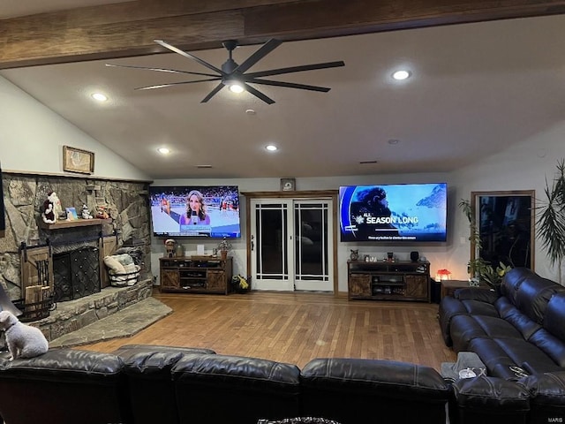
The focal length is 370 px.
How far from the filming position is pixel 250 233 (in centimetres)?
760

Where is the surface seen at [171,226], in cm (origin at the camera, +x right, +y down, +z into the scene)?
(-220, 29, 745)

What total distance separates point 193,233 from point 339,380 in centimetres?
606

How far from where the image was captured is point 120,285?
634 cm

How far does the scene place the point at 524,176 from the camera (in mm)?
5383

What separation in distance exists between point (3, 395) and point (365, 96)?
405 cm

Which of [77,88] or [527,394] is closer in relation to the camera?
[527,394]

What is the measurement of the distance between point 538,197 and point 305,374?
4892mm

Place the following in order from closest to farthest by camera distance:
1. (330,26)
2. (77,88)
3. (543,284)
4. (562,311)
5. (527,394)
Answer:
(527,394)
(330,26)
(562,311)
(543,284)
(77,88)

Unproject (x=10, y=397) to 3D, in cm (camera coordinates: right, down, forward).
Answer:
(-152, 103, 209)

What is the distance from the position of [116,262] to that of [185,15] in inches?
182

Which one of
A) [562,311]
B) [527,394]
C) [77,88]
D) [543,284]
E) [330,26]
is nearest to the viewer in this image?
[527,394]

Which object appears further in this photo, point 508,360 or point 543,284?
point 543,284

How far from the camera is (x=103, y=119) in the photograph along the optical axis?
5277 millimetres

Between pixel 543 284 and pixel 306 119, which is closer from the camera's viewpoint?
pixel 543 284

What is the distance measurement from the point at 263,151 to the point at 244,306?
2667 millimetres

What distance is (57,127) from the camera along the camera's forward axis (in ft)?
17.1

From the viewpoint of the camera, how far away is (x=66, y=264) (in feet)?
17.9

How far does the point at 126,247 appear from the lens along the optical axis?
276 inches

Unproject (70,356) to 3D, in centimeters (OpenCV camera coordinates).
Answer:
(-115, 78, 203)

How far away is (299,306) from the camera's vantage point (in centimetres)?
645

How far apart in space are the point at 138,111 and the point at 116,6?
1.93 m

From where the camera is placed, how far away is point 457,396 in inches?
65.4
